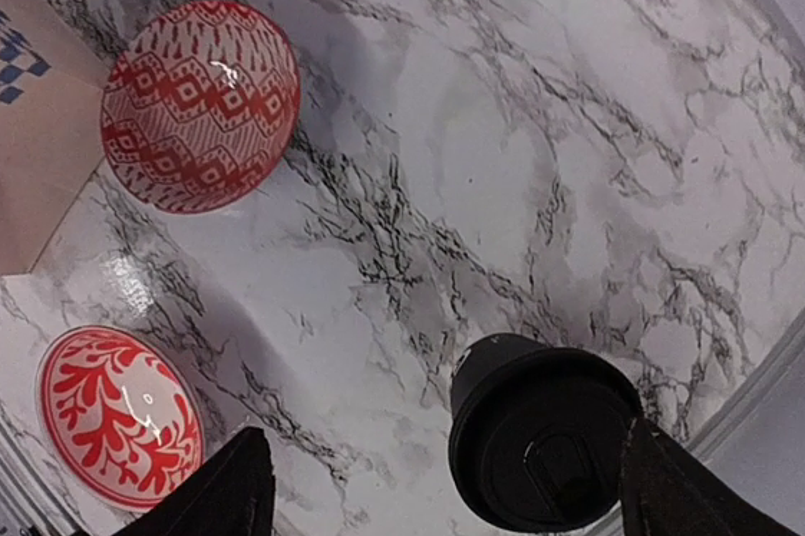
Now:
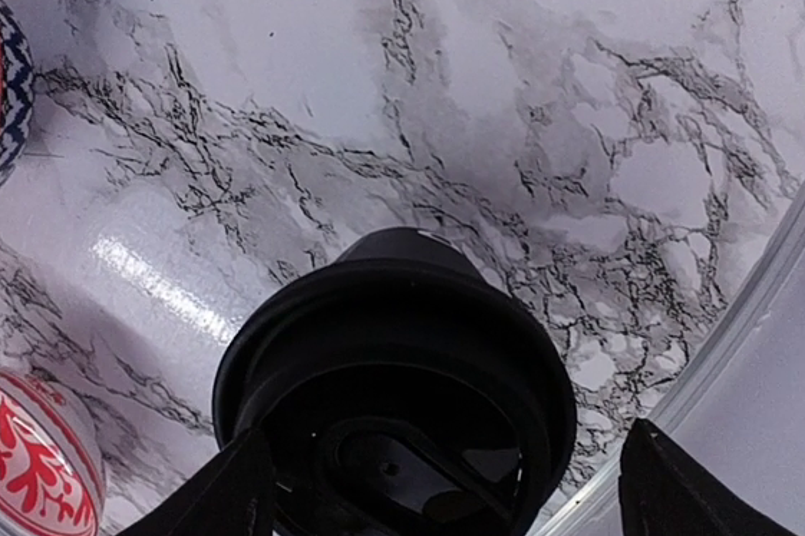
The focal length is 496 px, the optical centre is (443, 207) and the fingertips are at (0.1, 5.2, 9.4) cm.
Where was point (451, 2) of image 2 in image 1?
[584, 201]
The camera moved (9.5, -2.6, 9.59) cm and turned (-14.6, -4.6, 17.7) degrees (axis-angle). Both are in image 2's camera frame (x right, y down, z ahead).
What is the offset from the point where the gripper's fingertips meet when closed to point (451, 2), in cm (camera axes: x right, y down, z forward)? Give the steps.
In image 1: (584, 201)
Lens distortion: small
With the camera's turn undone = (584, 201) rotated by (14.6, 4.6, -17.7) degrees = (606, 18)
Shift in x = 606 - 451 = 155 px
Pixels from centre = 606 - 443 = 163 px
Depth = (focal length * move right - pixels from centre * move ahead) / shift = (496 * 9.5 - 163 * 9.59) / 155 = (4712 - 1563.17) / 155 = 3148.83 / 155 = 20.3 cm
Right of the camera ≈ 0.3 cm
Down from the camera ≈ -8.9 cm
From the fingertips = (right, down, depth) - fingertips = (0.3, -8.9, 20.3) - (0.1, 5.2, 9.4) = (0.2, -14.1, 10.9) cm
Between the fingers? no
